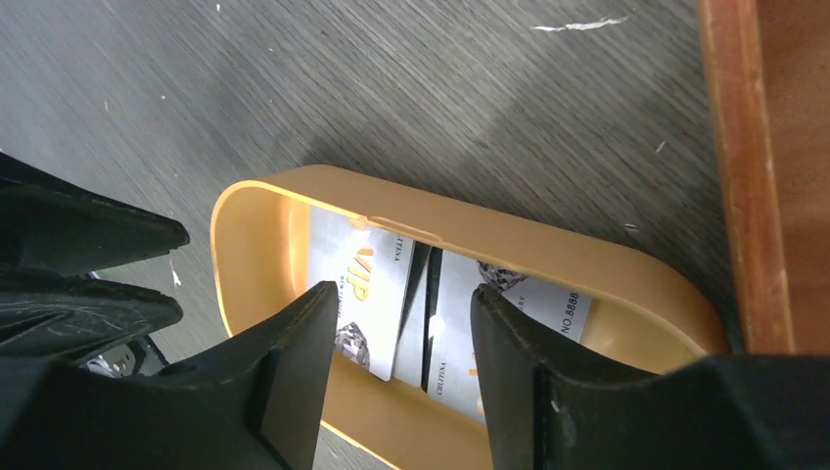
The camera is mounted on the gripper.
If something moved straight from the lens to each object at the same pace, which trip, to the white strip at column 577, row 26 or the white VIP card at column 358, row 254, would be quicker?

the white strip

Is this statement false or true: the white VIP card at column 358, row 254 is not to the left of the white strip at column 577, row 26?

false

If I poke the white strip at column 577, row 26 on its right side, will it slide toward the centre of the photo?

yes

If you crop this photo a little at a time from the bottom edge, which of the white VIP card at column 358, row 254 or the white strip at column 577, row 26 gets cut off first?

the white VIP card

